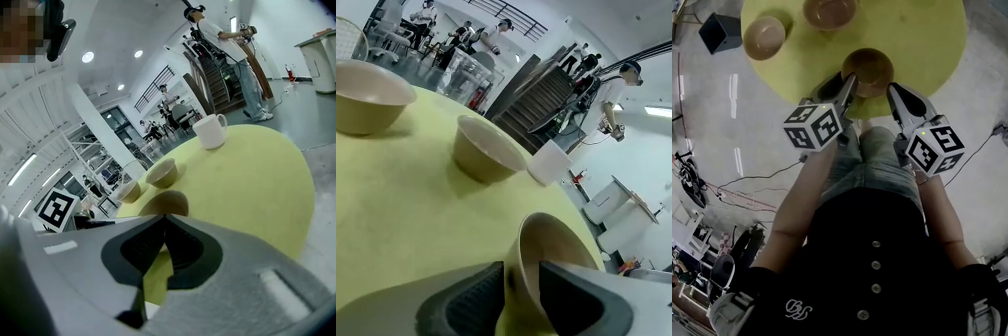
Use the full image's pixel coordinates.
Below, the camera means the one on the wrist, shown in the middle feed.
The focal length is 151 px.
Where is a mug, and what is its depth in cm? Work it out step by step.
Location: (547, 163)
Opposite edges: (537, 153), (561, 178)
Size in the image = sqrt((561 - 537)^2 + (178 - 153)^2) = 35 px
Real size ≈ 8.5 cm
Depth = focal length * real size / size in the image = 151 * 8.5 / 35 = 36.7 cm
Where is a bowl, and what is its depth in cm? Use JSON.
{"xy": [552, 238], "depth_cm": 14.3}
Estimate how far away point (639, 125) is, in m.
2.85
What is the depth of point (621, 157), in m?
2.92
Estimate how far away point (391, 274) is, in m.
0.07
